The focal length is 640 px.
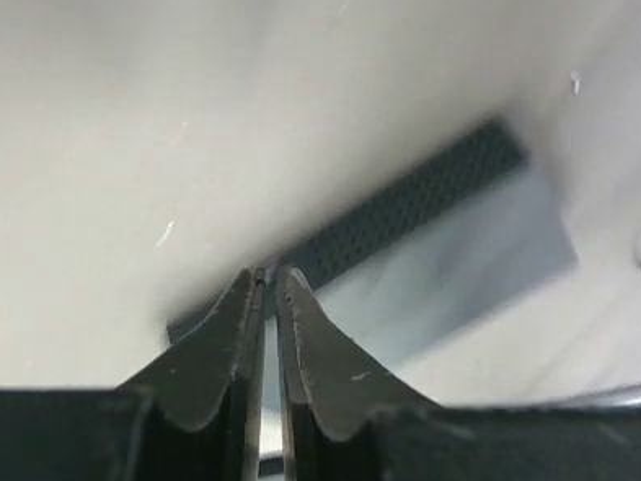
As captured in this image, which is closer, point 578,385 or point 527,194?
point 527,194

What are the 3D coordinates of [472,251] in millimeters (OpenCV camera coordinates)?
(59, 4, 259)

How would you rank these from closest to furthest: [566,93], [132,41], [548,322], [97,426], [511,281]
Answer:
[97,426] → [132,41] → [566,93] → [511,281] → [548,322]

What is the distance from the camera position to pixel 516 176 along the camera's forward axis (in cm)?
23.5

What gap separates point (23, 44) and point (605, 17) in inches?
7.20

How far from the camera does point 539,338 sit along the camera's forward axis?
42.9 cm

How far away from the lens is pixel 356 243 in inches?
9.49

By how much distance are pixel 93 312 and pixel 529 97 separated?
0.18 meters

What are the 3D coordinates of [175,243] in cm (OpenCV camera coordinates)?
(-5.2, 0.1, 22.6)

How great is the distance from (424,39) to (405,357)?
164 millimetres

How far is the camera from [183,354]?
94 millimetres

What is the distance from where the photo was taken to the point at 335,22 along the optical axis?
0.18m

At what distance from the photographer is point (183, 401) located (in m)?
0.07

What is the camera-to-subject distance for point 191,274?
0.803 ft

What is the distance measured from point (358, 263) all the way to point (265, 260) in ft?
0.13

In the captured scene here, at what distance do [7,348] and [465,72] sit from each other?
0.646 ft

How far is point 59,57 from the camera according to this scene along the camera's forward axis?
0.505ft

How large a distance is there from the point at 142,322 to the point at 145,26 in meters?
0.14

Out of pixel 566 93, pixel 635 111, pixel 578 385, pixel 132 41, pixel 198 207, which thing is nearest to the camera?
pixel 132 41

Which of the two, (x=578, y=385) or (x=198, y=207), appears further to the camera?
(x=578, y=385)

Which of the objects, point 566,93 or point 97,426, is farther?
point 566,93

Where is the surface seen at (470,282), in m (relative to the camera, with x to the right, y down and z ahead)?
(0.063, 0.018, 0.278)

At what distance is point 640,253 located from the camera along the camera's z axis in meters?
0.38
